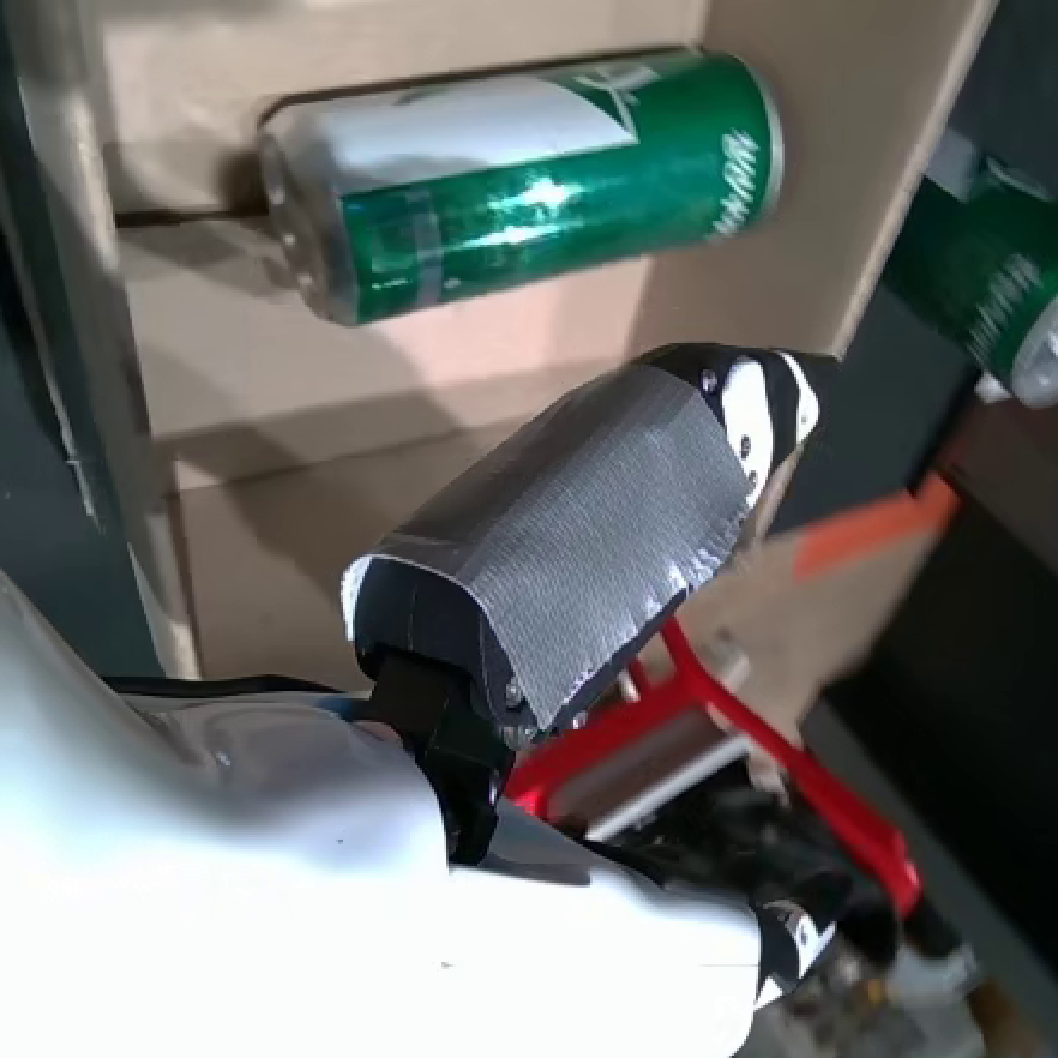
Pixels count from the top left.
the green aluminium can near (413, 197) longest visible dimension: 13.5 centimeters
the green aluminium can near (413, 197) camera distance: 21.4 centimeters
